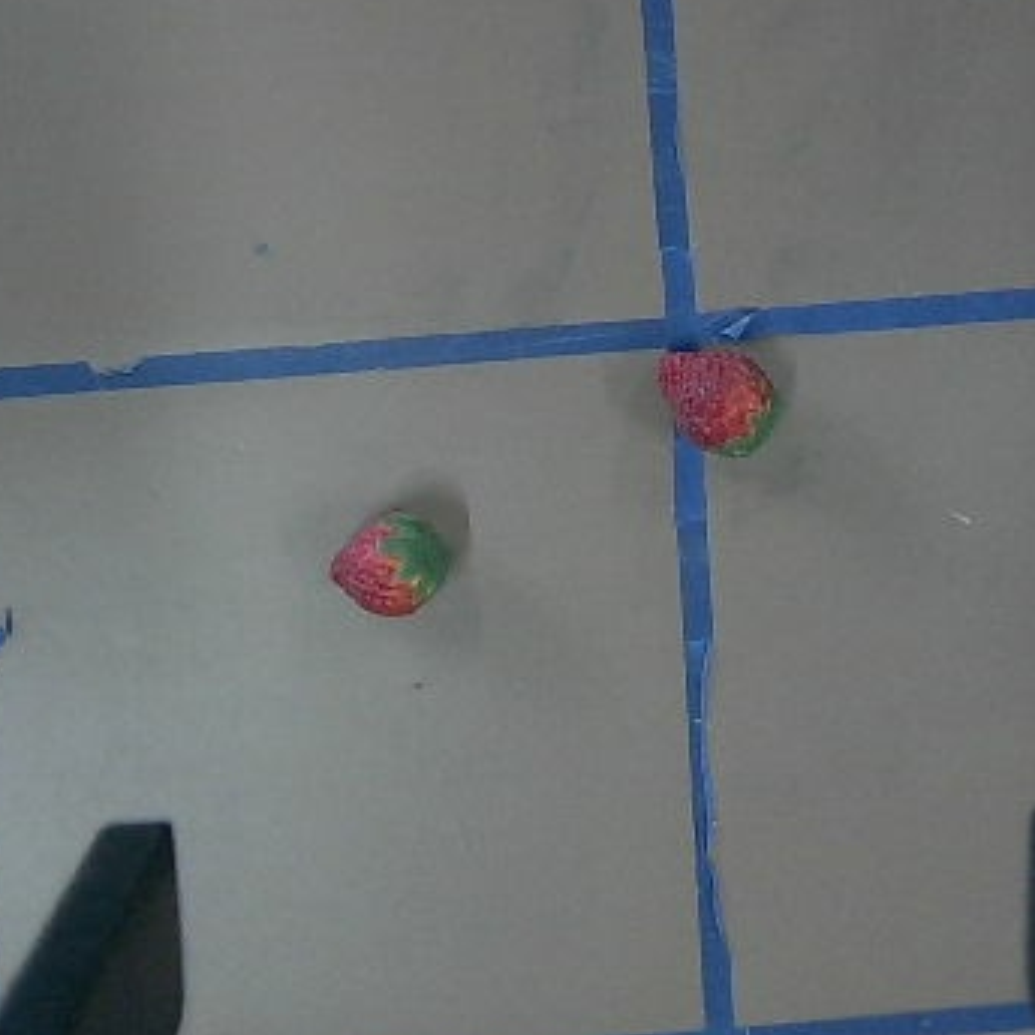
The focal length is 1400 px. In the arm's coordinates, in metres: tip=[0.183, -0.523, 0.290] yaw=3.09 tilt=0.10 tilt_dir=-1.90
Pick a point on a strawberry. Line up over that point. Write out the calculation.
Strawberry: pixel (720, 398)
Where the gripper would land: (512, 521)
Offset right in the picture ≈ 0.062 m
Offset up in the picture ≈ 0.039 m
Picture right, in the arm's axes = (cos(yaw), sin(yaw)) = (cos(3.09), sin(3.09)) = (-0.999, 0.052)
Picture up, in the arm's axes = (-sin(yaw), cos(yaw)) = (-0.052, -0.999)
Move = offset right * picture right + offset up * picture up = 0.062 * (-0.999, 0.052) + 0.039 * (-0.052, -0.999) = (-0.064, -0.036) m
New position = tip + move = (0.183, -0.523) + (-0.064, -0.036) = (0.119, -0.559) m
Length of the move = sqrt((-0.064)^2 + (-0.036)^2) = 0.073 m
Lined up to begin with (within 0.02 m)? 0.073 >= 0.02, so no
